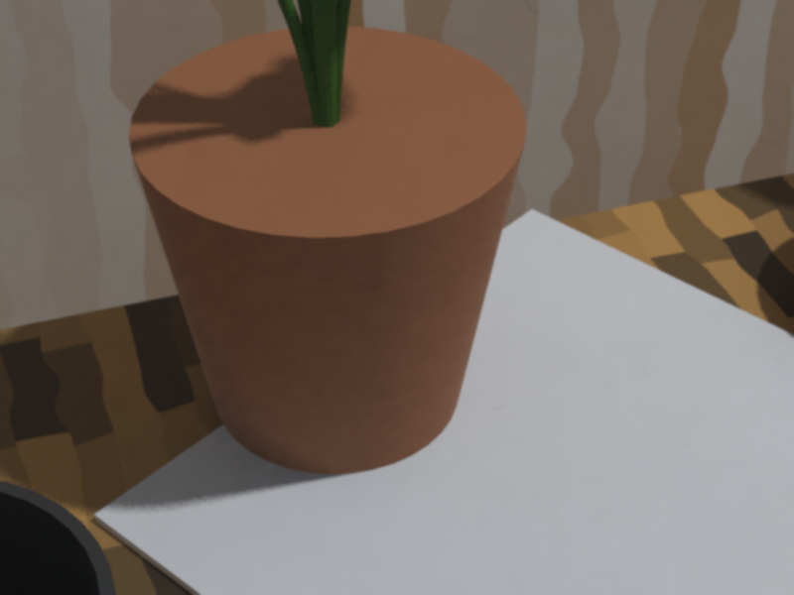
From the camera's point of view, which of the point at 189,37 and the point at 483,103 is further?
the point at 189,37

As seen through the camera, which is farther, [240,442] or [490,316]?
[490,316]

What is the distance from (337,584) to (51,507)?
0.435 ft

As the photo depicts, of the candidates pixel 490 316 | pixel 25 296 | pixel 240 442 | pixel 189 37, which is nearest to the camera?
pixel 240 442

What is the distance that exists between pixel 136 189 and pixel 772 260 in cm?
28.7

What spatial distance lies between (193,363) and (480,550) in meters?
0.126

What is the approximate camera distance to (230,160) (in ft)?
1.409

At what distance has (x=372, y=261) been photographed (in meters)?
0.410

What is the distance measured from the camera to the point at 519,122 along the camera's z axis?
0.445 metres

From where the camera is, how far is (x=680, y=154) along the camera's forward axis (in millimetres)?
790

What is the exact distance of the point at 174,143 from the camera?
436mm

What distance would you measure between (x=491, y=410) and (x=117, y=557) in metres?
0.126

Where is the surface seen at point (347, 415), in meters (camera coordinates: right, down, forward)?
(-0.014, 0.034, 0.456)

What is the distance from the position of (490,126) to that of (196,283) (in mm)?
94

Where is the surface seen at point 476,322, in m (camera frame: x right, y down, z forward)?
(0.024, 0.008, 0.473)

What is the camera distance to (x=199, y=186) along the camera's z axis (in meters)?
0.419

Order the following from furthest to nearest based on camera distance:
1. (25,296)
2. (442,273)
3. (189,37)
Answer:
1. (25,296)
2. (189,37)
3. (442,273)

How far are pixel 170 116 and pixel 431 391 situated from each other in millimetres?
111

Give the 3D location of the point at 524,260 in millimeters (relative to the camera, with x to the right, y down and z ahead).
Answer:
(46, -13, 562)

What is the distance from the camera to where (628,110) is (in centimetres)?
76.2

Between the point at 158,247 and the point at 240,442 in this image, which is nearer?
the point at 240,442

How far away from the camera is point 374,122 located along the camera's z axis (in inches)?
17.51

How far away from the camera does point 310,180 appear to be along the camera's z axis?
421mm
